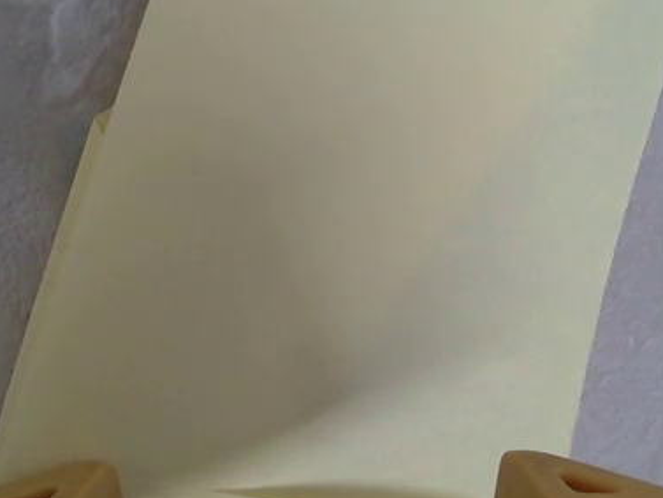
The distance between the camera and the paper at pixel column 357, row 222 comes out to 109 mm.
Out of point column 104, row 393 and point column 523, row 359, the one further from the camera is point column 523, row 359.
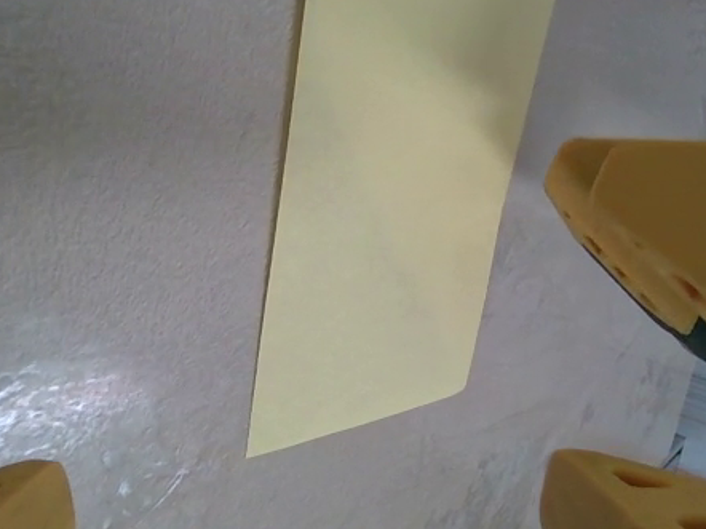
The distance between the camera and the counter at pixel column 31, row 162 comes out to 97 mm.
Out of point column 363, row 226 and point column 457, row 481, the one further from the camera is point column 457, row 481.
